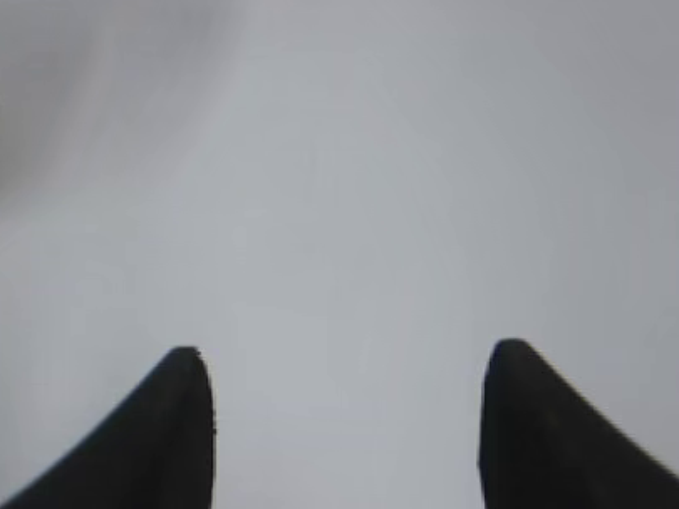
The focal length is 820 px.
The distance between the camera and the surface at (419, 37) comes out to 462 mm.
The z-distance from the camera to the surface at (622, 257) is 370 mm.
From the camera's viewpoint, the farther of the surface at (607, 173) and the surface at (456, 29) is the surface at (456, 29).
In camera coordinates, the surface at (218, 422) has a depth of 334 mm.
Seen from the camera, the surface at (46, 337) lies at a depth of 362 mm.
